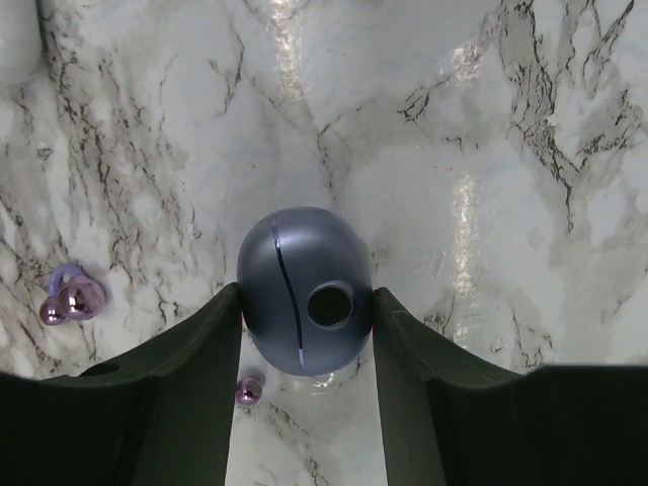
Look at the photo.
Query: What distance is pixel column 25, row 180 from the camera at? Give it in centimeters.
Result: It's about 16.5 cm away.
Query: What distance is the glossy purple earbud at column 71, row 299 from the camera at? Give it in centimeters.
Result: It's about 16.1 cm away.
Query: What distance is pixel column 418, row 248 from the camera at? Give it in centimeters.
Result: It's about 16.4 cm away.
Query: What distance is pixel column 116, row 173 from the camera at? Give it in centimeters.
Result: It's about 16.3 cm away.
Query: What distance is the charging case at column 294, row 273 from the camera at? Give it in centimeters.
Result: It's about 12.8 cm away.
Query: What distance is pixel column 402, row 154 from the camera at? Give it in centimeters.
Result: It's about 15.5 cm away.
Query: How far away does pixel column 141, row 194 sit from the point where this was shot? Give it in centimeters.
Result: Roughly 16.4 cm.
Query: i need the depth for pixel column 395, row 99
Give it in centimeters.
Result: Somewhere near 15.0 cm.
